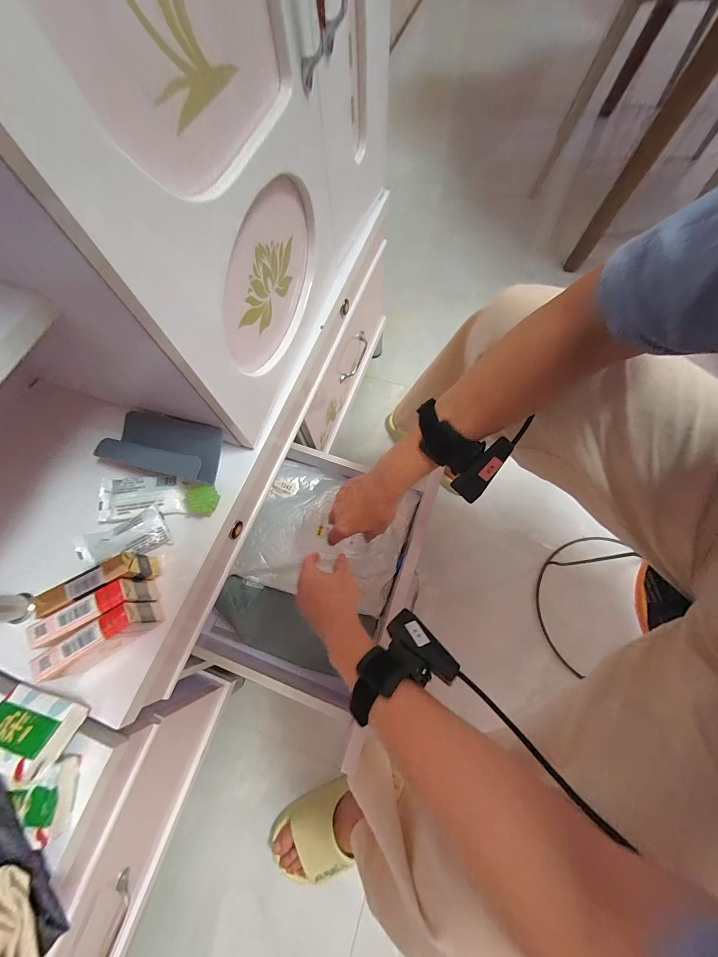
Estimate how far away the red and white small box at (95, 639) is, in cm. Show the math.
Opposite edges: (32, 677), (160, 604)
True span ≈ 13.7 cm
Apparent span = √((160 − 32)² + (677 − 604)²) = 147 px
Focal length ≈ 340 px
Depth = focal length × true span ÷ apparent span = 340 × 13.7 ÷ 147 = 31.7 cm
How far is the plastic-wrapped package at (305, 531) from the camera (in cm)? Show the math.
Opposite edges: (254, 519), (400, 558)
True span ≈ 25.7 cm
Apparent span = √((400 − 254)² + (558 − 519)²) = 151 px
Depth = focal length × true span ÷ apparent span = 340 × 25.7 ÷ 151 = 57.9 cm
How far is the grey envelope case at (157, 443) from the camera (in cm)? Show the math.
Opposite edges: (98, 444), (217, 473)
True span ≈ 13.7 cm
Apparent span = √((217 − 98)² + (473 − 444)²) = 122 px
Depth = focal length × true span ÷ apparent span = 340 × 13.7 ÷ 122 = 38.2 cm
